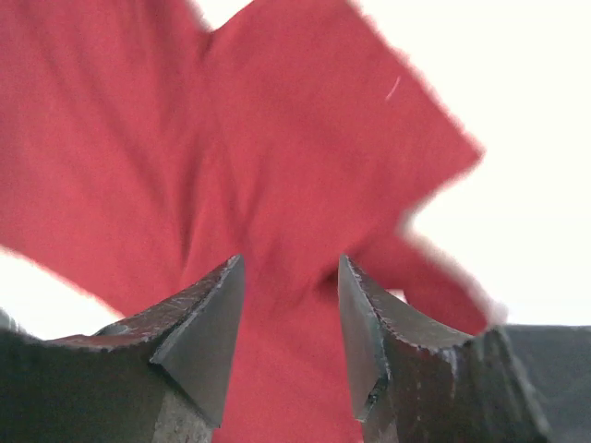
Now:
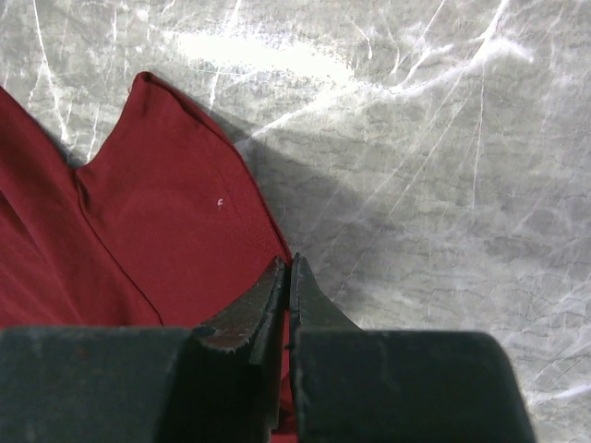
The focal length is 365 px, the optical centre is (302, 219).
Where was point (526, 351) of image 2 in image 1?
out of view
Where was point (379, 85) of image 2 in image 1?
out of view
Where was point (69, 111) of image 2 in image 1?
out of view
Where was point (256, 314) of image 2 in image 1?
on the gripper
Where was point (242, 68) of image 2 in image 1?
out of view
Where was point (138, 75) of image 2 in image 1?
out of view
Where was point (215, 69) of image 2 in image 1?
out of view
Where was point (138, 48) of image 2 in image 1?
out of view
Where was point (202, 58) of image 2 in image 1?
out of view
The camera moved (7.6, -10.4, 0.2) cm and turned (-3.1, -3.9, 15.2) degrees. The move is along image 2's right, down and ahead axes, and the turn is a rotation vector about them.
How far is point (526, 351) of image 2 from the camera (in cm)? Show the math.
In image 1: out of view, so can't triangulate
Estimated depth ≈ 19.0 cm
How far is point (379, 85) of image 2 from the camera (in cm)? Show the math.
In image 1: out of view, so can't triangulate
Estimated depth ≈ 17.5 cm
